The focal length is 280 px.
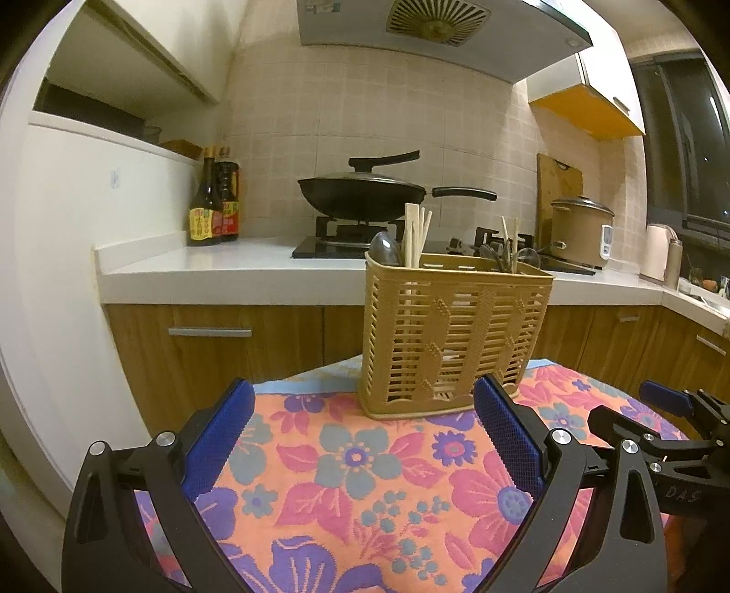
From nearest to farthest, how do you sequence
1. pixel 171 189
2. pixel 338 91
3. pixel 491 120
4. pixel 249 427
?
pixel 249 427 < pixel 171 189 < pixel 338 91 < pixel 491 120

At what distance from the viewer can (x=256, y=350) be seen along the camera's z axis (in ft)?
1.31

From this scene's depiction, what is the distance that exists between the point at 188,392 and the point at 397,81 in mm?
1119

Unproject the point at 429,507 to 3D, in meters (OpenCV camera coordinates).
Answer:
(0.046, 0.145, 0.156)

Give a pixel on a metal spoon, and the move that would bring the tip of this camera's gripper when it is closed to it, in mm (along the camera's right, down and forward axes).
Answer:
(384, 250), offset (19, -83, 125)

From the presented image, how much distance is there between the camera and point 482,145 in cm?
89.4

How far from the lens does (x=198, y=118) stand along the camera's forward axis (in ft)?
2.29

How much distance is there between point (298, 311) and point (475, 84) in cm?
112.1

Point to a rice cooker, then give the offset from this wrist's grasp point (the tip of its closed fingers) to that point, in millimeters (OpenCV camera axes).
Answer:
(582, 228), offset (757, -292, 602)

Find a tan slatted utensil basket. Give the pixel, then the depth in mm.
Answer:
[451, 337], 229 mm

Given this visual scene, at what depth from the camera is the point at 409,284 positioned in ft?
0.68

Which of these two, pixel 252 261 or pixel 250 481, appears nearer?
pixel 250 481

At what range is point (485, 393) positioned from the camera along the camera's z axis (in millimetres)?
98

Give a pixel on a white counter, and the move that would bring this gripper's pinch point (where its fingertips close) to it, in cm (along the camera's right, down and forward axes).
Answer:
[237,268], offset (-17.0, -8.0, 21.6)

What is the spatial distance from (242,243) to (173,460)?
69.7cm

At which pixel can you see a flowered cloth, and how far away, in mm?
[355,460], 199 mm

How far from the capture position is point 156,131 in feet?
1.66

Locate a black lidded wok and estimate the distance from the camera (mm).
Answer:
[365,191], 536 mm

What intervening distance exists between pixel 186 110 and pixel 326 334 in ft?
3.21

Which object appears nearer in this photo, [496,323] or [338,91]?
[496,323]

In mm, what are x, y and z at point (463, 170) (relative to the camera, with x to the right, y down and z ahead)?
(370, -495, 918)

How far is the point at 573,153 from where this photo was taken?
0.94 metres

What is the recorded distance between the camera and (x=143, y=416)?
41.2cm
